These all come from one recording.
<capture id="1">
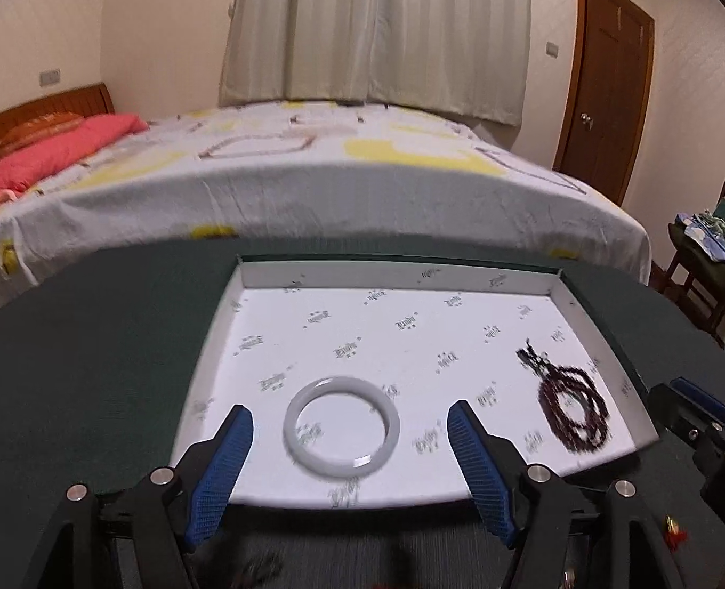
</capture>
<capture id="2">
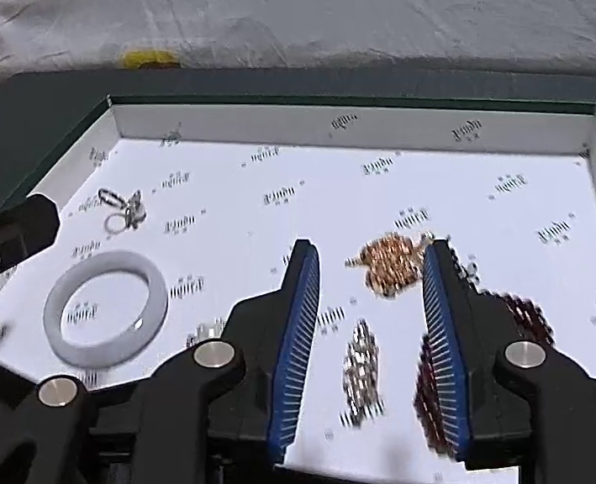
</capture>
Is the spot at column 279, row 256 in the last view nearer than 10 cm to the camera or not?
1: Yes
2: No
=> 2
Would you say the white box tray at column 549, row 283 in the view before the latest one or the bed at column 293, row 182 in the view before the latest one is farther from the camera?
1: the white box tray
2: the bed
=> 2
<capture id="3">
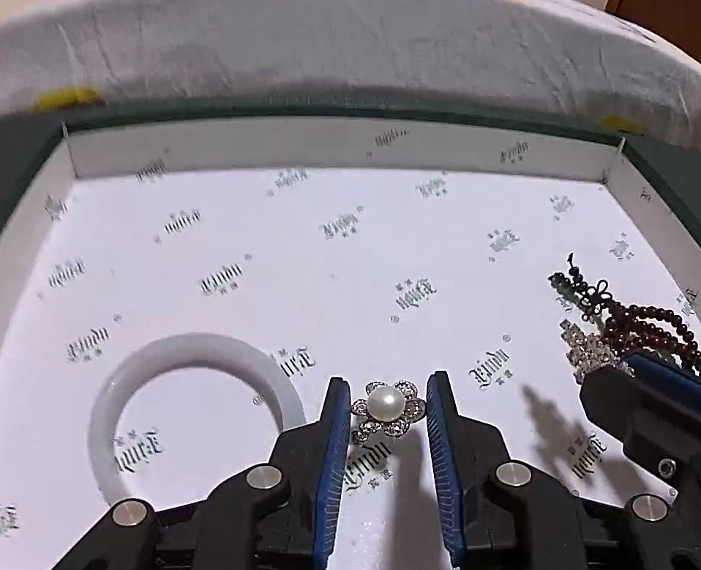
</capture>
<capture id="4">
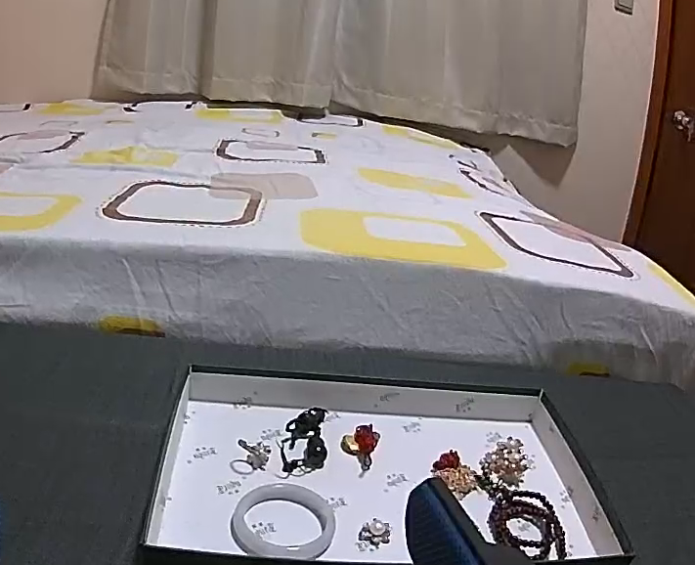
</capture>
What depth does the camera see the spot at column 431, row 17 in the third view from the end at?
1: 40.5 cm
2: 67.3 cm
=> 1
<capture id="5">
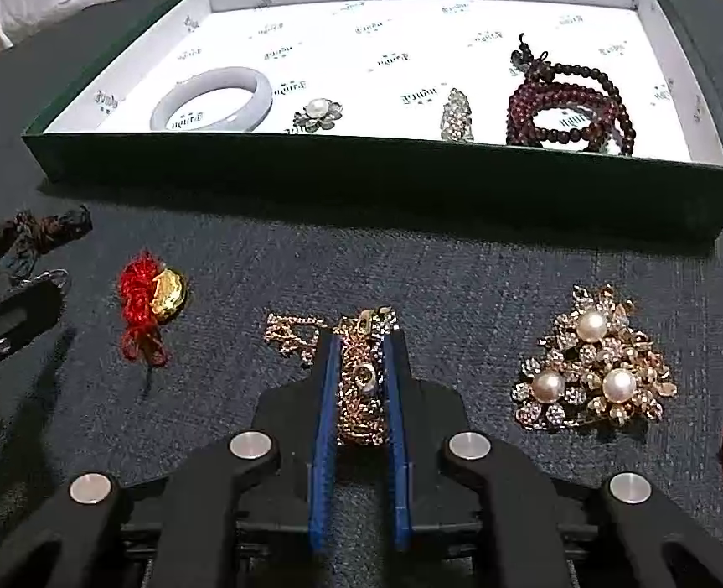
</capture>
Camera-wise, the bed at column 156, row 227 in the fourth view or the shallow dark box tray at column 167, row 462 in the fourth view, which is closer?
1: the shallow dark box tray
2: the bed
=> 1
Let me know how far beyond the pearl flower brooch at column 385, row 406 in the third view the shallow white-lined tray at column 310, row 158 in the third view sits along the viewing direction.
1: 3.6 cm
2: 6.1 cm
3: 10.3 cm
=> 3
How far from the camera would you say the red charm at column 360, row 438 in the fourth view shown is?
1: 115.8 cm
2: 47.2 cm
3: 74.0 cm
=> 2
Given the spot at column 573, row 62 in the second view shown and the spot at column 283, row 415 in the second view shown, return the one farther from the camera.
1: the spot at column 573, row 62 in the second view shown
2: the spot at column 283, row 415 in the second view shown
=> 1
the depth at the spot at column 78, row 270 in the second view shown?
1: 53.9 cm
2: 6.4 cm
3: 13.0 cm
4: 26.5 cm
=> 4
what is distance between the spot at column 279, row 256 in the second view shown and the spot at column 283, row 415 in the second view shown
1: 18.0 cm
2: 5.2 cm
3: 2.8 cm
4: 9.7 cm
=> 1
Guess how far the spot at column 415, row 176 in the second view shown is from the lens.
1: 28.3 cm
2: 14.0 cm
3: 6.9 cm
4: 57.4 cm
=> 1
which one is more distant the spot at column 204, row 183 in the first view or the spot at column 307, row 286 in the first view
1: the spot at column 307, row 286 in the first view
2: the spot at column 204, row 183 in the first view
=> 2
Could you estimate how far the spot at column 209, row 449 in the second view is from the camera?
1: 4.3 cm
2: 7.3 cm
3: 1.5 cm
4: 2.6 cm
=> 2
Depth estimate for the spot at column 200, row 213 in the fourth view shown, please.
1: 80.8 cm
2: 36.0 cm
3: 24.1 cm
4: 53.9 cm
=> 1
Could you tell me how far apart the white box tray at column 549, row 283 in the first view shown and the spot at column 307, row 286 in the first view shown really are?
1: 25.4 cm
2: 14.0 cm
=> 1
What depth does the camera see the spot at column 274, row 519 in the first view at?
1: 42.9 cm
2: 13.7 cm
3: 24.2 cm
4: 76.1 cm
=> 2
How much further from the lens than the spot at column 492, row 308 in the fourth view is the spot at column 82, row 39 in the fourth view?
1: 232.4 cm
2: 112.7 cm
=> 2
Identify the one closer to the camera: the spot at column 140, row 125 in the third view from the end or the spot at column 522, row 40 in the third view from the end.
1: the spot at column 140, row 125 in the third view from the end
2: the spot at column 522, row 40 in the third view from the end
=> 1
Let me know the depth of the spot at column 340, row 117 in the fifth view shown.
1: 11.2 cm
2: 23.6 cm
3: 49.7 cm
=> 2
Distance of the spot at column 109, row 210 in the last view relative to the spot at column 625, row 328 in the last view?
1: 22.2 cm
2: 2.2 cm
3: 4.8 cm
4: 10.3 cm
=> 1
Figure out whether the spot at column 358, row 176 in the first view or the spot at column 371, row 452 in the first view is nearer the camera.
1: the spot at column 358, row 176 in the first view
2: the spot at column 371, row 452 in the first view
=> 2
